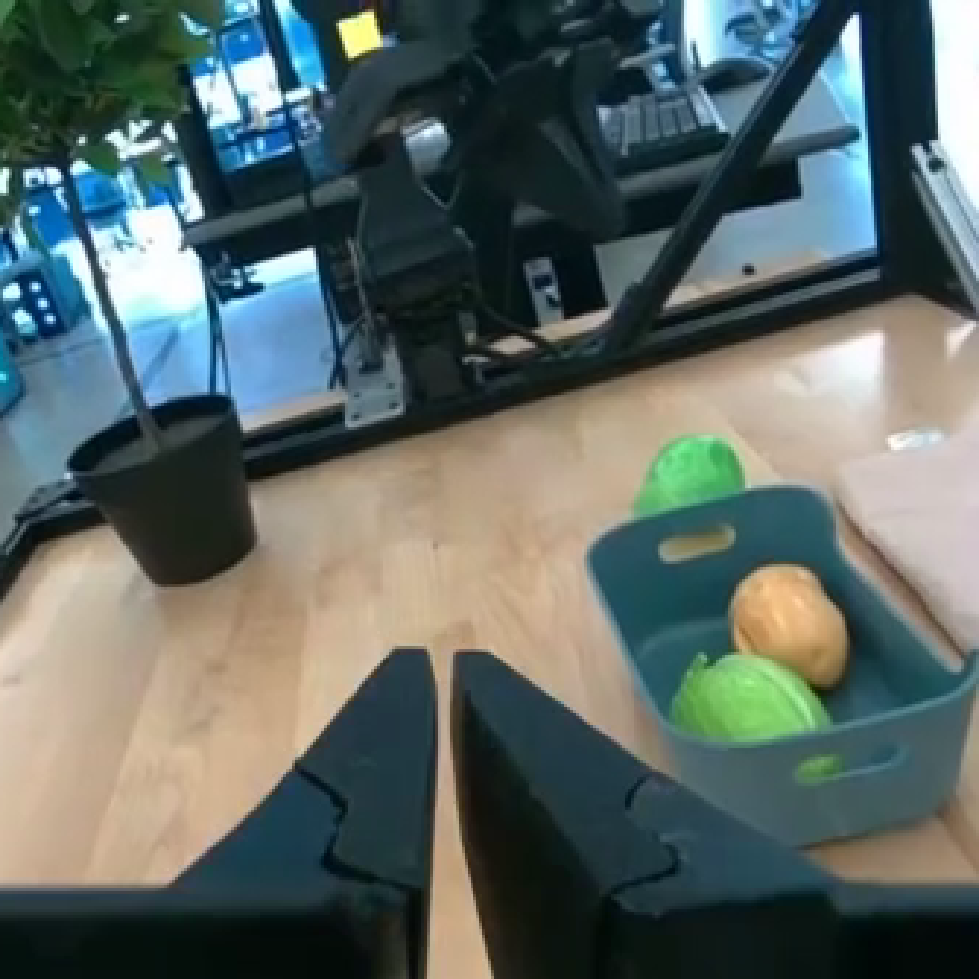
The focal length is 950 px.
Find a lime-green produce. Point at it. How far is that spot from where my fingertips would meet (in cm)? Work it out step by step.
Where the fingertips would meet: at (449, 700), depth ≈ 11.0 cm
Lime-green produce: at (694, 471), depth ≈ 49.0 cm
Ahead = object depth - fingertip depth = 49.0 - 11.0 = 38.0 cm
Right of the fingertips ≈ 16.2 cm
Down from the fingertips ≈ -5.2 cm
Straight-line distance = √(ahead² + right² + down²) = √(38.0² + 16.2² + (-5.2)²) = 41.6 cm
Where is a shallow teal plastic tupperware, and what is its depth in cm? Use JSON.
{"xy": [816, 805], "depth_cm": 30.8}
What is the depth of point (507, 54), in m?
0.400
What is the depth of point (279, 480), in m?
0.768
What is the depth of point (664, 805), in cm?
6.9
